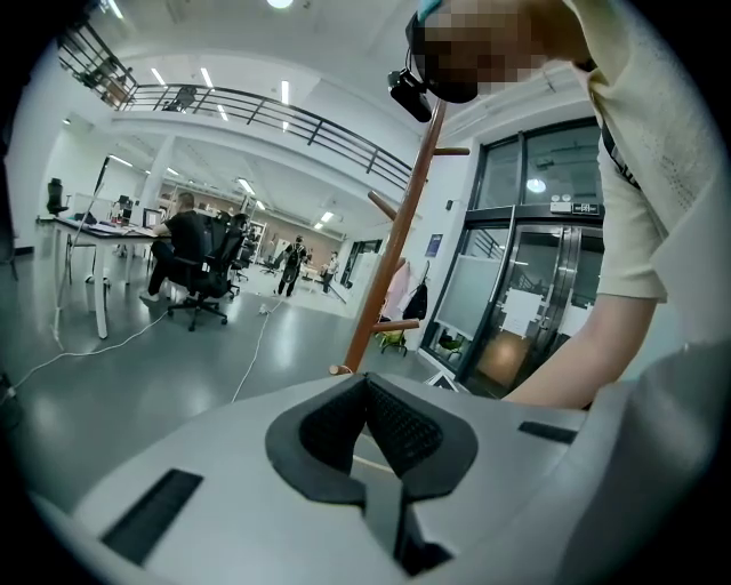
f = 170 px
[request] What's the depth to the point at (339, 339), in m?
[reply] Its depth is about 2.692 m.
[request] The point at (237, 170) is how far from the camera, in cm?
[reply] Looks like 277.4 cm.
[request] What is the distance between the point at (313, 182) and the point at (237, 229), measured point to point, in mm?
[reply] ~1962 mm
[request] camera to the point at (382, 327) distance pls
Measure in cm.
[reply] 31.4 cm or so.
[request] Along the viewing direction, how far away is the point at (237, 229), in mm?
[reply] 1500 mm from the camera.
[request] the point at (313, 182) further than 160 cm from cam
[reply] Yes.
